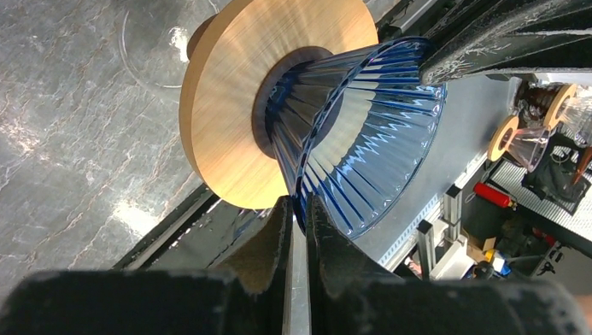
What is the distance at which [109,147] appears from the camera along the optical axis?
0.28 metres

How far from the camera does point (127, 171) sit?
0.992ft

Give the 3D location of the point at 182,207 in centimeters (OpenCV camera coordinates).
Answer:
(-11.0, 3.8, 36.0)

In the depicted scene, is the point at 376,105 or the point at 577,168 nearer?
the point at 376,105

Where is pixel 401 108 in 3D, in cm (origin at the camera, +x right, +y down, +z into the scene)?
(5.2, -2.9, 17.8)

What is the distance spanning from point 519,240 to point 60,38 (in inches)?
185.80

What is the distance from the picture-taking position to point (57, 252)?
0.30 meters

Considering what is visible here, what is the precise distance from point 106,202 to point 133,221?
0.111ft

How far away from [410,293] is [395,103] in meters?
0.16

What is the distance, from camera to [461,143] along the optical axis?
0.78m

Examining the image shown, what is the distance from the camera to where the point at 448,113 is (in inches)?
26.03

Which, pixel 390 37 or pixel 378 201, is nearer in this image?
pixel 378 201

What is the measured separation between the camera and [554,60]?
0.14 m

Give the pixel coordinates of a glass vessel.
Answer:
[149,42]

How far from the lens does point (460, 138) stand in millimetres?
764

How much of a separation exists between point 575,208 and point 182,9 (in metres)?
4.24

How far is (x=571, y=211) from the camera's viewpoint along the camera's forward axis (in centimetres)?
347.8

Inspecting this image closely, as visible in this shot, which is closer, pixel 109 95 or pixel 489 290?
pixel 489 290
